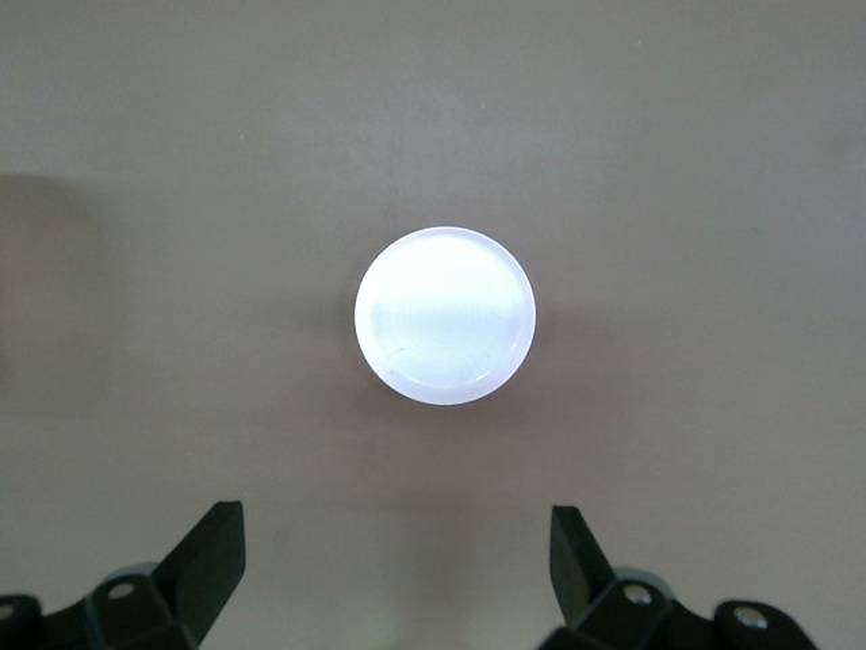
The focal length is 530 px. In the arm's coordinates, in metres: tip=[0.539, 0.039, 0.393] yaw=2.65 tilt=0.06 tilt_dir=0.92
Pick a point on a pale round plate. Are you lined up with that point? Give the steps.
Pale round plate: at (447, 304)
Spot straight below the gripper: (426, 318)
Offset right in the picture ≈ 0.023 m
Offset up in the picture ≈ 0.015 m
Picture right, in the arm's axes = (cos(yaw), sin(yaw)) = (cos(2.65), sin(2.65)) = (-0.882, 0.472)
Picture up, in the arm's axes = (-sin(yaw), cos(yaw)) = (-0.472, -0.882)
Move = offset right × picture right + offset up × picture up = 0.023 × (-0.882, 0.472) + 0.015 × (-0.472, -0.882) = (-0.027, -0.002) m
New position = tip + move = (0.539, 0.039) + (-0.027, -0.002) = (0.512, 0.037) m
Distance to move = √((-0.027)² + (-0.002)²) = 0.027 m
Lined up (within 0.02 m)? 0.027 ≥ 0.02, so no
